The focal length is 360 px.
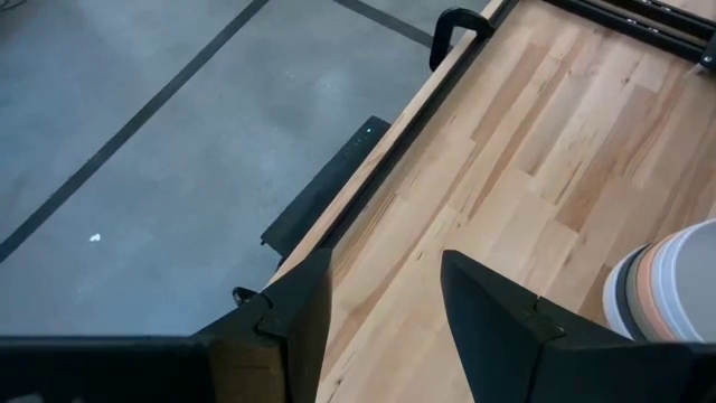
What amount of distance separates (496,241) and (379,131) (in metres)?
0.544

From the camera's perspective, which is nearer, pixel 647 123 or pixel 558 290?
pixel 558 290

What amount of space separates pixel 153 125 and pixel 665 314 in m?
1.853

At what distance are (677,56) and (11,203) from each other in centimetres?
225.8

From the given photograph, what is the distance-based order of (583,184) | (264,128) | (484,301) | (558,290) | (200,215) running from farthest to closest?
(264,128) → (200,215) → (583,184) → (558,290) → (484,301)

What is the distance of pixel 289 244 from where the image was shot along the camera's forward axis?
0.889 m

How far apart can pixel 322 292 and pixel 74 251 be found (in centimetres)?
179.5

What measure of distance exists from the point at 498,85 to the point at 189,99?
59.69 inches

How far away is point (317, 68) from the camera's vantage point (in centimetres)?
171.1

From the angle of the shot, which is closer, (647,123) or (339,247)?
(339,247)

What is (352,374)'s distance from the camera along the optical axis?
47.1 centimetres

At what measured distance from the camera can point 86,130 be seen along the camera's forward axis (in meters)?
1.652

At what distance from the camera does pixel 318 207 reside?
2.989 ft

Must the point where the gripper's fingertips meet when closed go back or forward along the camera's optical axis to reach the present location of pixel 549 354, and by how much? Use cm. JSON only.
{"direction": "back", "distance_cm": 5.2}

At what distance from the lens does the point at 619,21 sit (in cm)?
62.8

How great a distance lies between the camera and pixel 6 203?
154.5cm

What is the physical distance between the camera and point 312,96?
5.439ft

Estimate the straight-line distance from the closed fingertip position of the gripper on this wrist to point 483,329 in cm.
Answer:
3.6

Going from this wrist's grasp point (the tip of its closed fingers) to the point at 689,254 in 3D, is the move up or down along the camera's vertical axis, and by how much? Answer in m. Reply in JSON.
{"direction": "down", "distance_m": 0.030}

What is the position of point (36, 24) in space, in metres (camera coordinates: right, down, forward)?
(-1.724, -0.961, 1.911)

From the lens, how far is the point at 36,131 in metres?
1.667

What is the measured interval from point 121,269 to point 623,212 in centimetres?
162.0

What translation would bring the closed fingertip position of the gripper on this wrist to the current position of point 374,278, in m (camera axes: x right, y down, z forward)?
(0.009, 0.084, 0.402)

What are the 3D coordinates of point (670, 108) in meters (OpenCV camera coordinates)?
(0.500, -0.156, 0.578)

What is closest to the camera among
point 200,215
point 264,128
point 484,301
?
point 484,301

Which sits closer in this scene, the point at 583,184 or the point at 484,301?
the point at 484,301

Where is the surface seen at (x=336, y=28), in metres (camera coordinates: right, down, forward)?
(-0.121, -0.877, 1.795)
